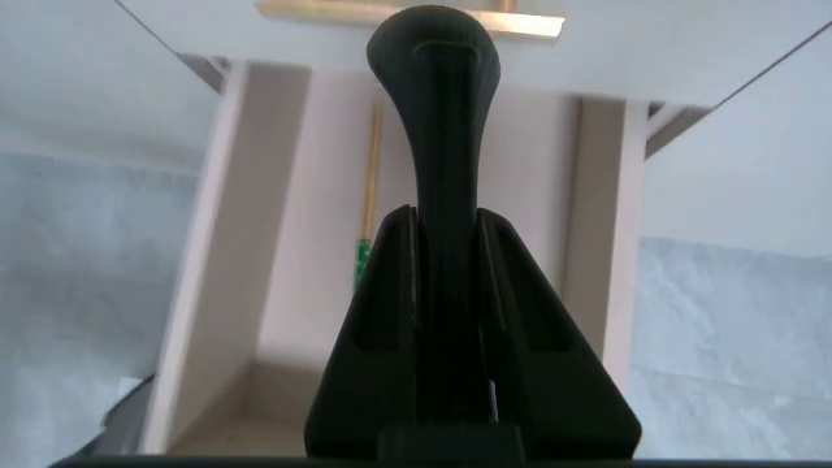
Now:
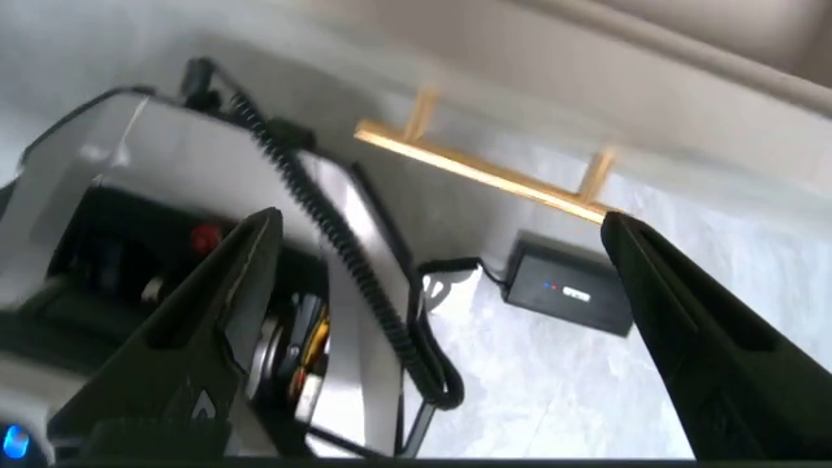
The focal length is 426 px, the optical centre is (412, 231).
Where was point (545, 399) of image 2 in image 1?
out of view
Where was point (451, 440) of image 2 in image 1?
out of view
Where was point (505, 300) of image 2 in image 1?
out of view
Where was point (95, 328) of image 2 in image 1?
out of view
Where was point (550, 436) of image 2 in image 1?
out of view
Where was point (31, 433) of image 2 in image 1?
out of view
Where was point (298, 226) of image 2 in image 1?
out of view
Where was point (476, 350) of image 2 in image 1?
out of view
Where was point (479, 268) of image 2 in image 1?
out of view
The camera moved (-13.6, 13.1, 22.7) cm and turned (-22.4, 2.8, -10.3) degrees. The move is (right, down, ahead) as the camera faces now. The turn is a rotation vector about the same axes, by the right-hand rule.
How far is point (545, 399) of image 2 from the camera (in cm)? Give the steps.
Match in image 1: out of view, so can't triangulate
Depth by eye ≈ 75.5 cm
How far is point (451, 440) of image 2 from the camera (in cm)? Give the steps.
Match in image 1: out of view, so can't triangulate
Depth by eye ≈ 80.4 cm
